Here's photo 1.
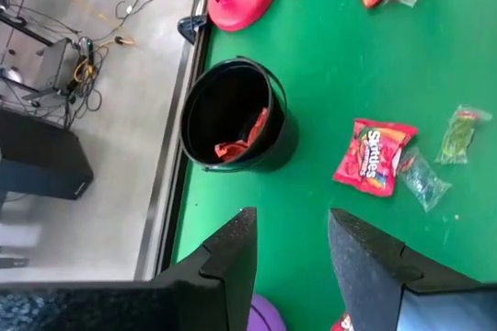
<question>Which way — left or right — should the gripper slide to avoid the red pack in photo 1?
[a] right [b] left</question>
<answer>[b] left</answer>
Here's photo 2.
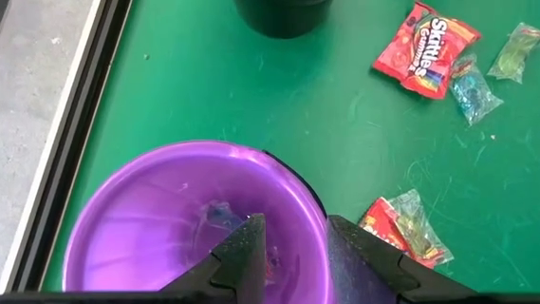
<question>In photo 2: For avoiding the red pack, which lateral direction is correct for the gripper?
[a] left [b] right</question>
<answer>[a] left</answer>
